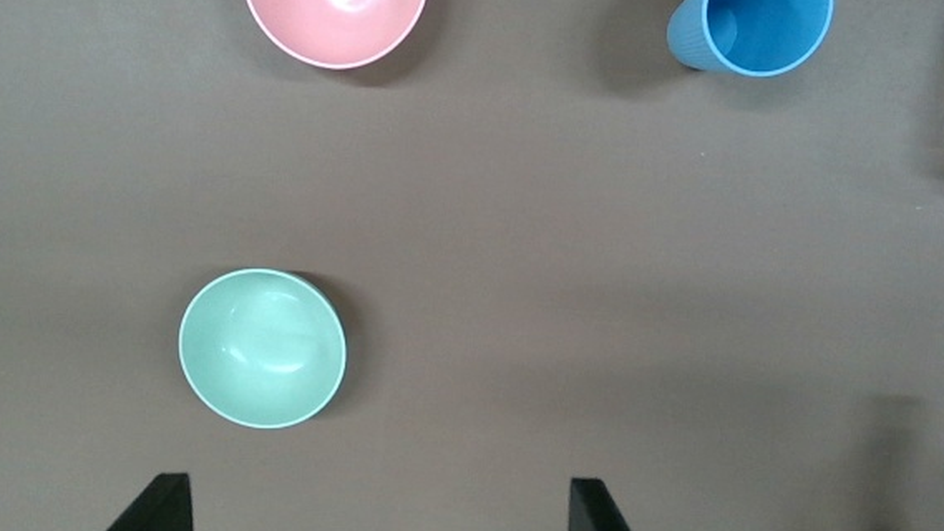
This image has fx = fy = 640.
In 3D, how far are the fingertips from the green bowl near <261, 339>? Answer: Close to 0.420 m.
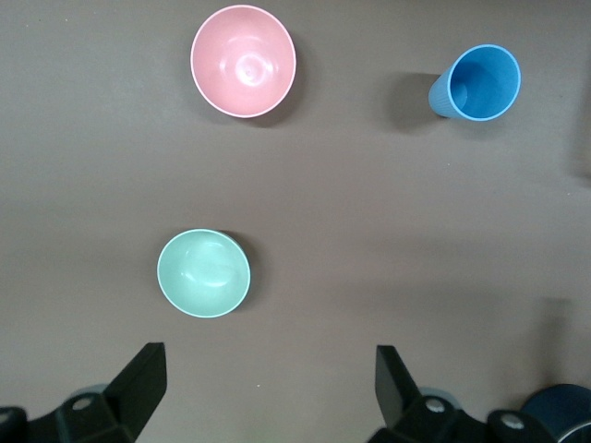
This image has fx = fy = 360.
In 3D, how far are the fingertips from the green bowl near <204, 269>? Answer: Close to 0.421 m.
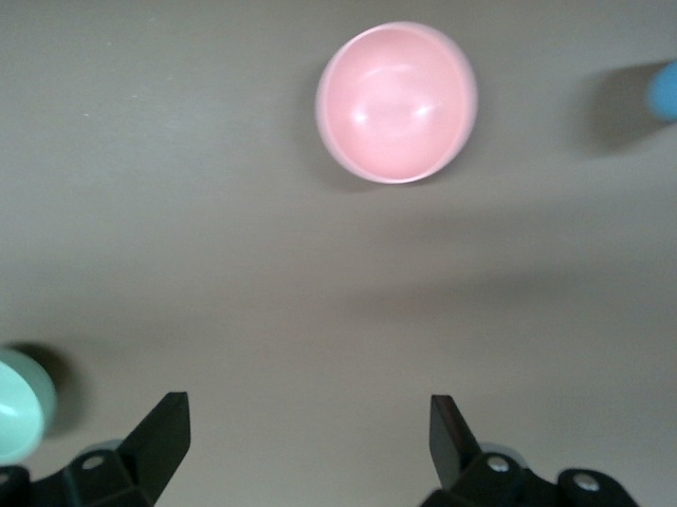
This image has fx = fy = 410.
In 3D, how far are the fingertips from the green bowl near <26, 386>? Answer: Close to 0.443 m.
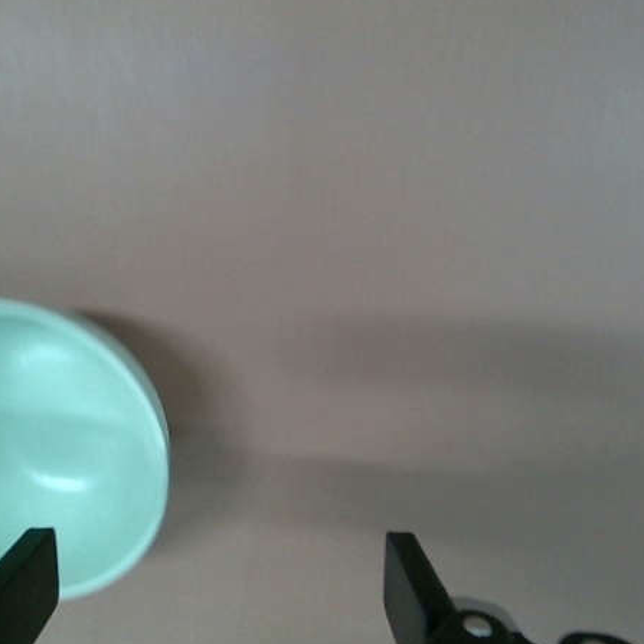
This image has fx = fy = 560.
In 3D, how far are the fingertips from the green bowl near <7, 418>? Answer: Close to 0.162 m.
